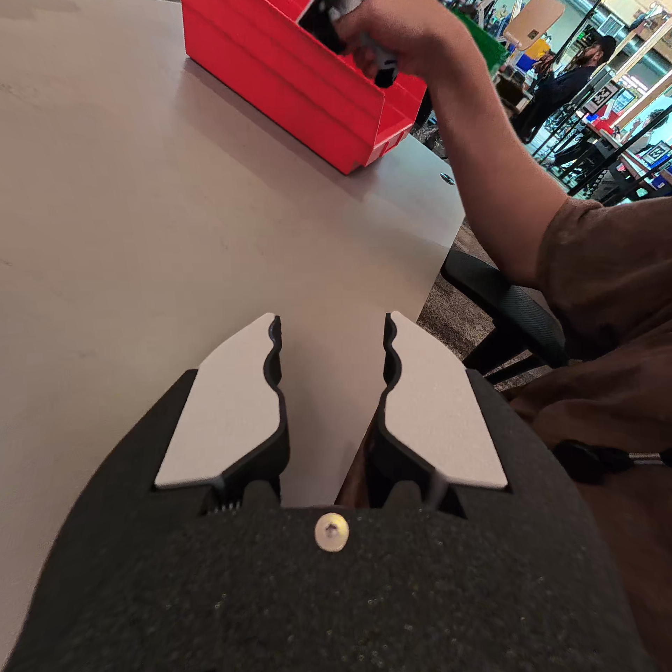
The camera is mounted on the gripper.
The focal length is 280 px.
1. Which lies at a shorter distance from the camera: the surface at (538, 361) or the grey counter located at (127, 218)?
The grey counter located at (127, 218).
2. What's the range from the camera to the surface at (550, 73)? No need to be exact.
277 centimeters.
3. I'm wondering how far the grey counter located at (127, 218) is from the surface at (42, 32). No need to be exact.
26 centimeters.
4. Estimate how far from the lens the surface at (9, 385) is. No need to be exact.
14 centimeters.
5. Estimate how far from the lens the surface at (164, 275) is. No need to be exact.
20 centimeters.
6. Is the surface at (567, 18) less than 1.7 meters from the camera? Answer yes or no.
No.
